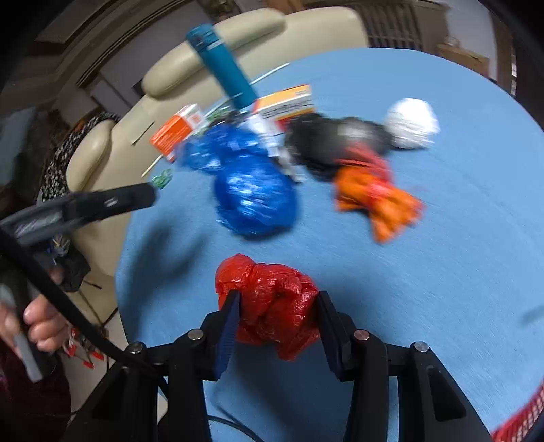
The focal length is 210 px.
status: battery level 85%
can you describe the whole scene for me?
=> a blue table with a curved edge has several crumpled plastic bags on it, in red, blue, black, orange and white, along with some small boxes and a blue cylinder at the far end. dark gripper fingers reach in from the bottom towards the red bag, and another gripper device is held by a hand on the left. there are cream padded seats behind the table.
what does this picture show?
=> it shows a dark gripper reaching towards a crumpled red bag on a blue table, with other colourful crumpled bags and small boxes further back.
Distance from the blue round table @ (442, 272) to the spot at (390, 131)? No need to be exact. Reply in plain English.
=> Roughly 140 millimeters.
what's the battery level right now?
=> the battery level is 85%.
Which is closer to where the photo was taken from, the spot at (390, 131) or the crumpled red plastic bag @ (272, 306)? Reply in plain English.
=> The crumpled red plastic bag @ (272, 306) sits closer.
